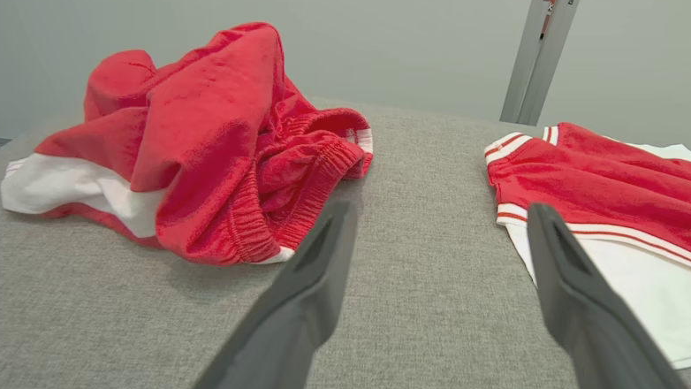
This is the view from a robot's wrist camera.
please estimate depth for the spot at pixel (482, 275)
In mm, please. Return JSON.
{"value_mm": 252}
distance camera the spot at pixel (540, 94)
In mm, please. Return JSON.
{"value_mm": 733}
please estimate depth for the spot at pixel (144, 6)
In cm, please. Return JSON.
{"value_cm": 74.2}
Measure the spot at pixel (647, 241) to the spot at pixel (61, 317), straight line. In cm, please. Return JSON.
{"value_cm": 34.0}
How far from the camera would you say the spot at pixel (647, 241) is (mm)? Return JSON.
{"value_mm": 263}
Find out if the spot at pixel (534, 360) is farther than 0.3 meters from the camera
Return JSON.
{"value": false}
